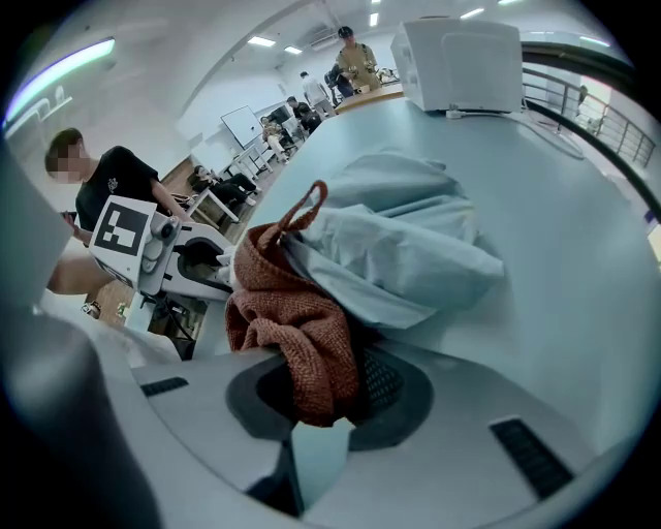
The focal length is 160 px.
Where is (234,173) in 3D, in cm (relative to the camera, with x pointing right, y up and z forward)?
(-205.5, 180.4, 268.4)

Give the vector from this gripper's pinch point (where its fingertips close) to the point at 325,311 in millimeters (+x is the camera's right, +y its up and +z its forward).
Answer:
(2, 23, -16)

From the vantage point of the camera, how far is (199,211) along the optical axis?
7.468ft

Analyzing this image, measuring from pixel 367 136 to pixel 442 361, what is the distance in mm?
451

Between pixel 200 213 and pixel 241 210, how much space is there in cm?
77.2

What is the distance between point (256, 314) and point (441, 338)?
131mm

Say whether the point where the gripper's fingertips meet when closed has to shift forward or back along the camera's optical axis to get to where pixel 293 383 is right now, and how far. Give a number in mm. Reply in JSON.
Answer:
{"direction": "back", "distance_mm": 37}

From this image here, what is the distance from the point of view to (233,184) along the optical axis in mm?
2330

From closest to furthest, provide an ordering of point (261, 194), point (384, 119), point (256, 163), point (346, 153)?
1. point (346, 153)
2. point (384, 119)
3. point (261, 194)
4. point (256, 163)

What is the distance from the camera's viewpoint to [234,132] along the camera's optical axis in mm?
2799

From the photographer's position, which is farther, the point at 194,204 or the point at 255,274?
the point at 194,204

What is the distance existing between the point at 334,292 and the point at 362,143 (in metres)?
0.374

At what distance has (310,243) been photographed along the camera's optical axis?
0.349 feet

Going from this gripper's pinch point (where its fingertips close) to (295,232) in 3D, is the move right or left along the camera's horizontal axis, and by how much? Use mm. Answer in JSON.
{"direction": "left", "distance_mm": 20}

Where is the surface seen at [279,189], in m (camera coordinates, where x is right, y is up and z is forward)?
(-0.130, 0.167, 0.343)

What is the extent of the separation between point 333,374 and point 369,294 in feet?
0.167

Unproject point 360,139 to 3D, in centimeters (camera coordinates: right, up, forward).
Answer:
(6.6, 29.7, 33.0)

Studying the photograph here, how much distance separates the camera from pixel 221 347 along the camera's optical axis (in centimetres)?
16.9

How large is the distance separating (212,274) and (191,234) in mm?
64

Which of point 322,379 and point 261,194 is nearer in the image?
point 322,379

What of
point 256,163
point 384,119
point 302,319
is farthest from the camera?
point 256,163

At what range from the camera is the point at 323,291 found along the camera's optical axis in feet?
0.321

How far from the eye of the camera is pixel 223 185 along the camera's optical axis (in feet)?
7.346

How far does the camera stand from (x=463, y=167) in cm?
16.5

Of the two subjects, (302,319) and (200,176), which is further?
(200,176)

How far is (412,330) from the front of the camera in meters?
0.113

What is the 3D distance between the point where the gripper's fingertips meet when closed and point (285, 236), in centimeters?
7.5
